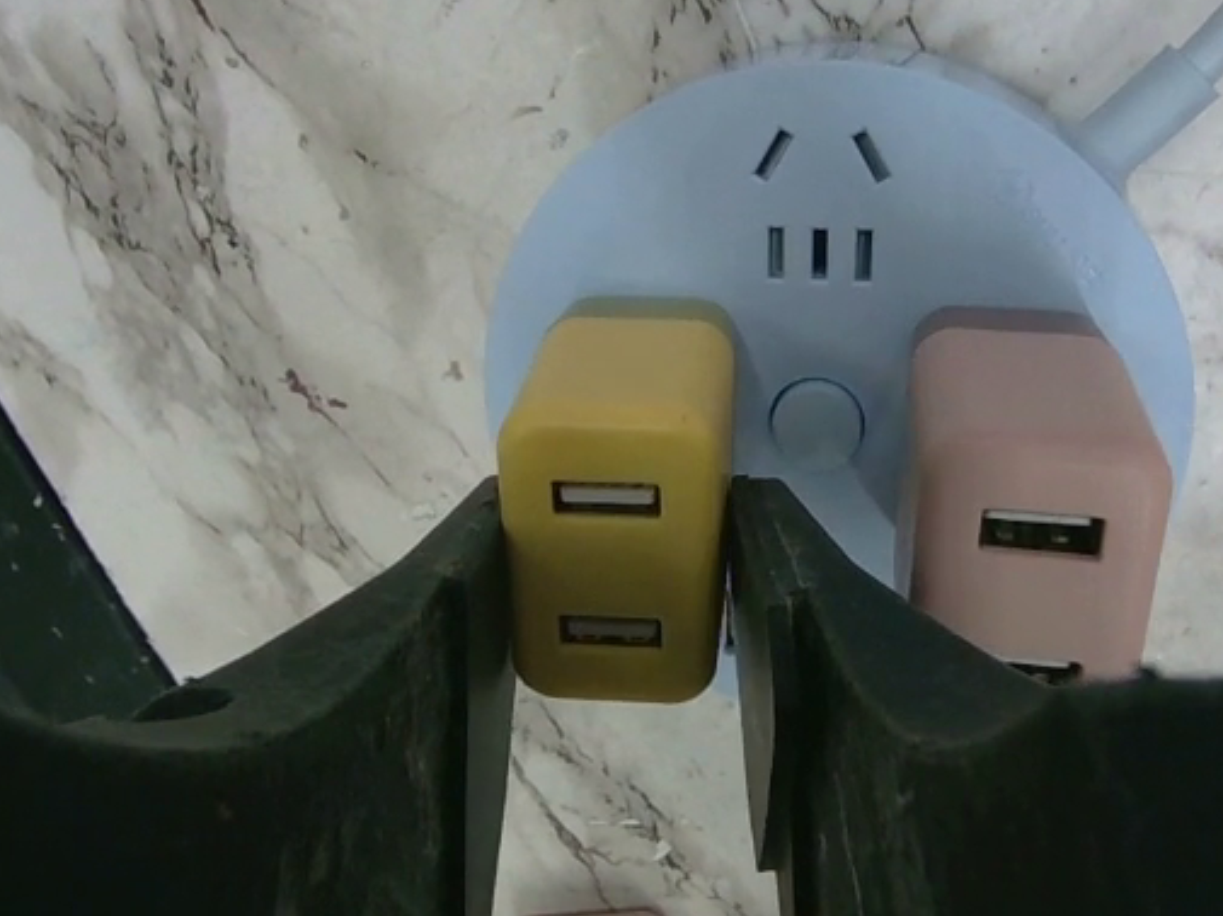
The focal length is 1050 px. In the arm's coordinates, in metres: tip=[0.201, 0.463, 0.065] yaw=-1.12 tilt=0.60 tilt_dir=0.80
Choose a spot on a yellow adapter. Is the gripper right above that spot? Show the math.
Yellow adapter: pixel (611, 454)
Where the gripper would land: (632, 495)
Error right in the image ~ 0.005 m
Error up in the image ~ 0.018 m
Image right, in the arm's axes = (cos(yaw), sin(yaw)) = (cos(-1.12), sin(-1.12)) = (0.436, -0.900)
Image up, in the arm's axes = (-sin(yaw), cos(yaw)) = (0.900, 0.436)
Move = error right * image right + error up * image up = 0.005 * (0.436, -0.900) + 0.018 * (0.900, 0.436) = (0.018, 0.003) m
Target = tip + move = (0.201, 0.463) + (0.018, 0.003) = (0.219, 0.466) m
Length of the move = sqrt(0.018**2 + 0.003**2) = 0.018 m
Lined up (within 0.02 m)? 0.018 < 0.02, so yes
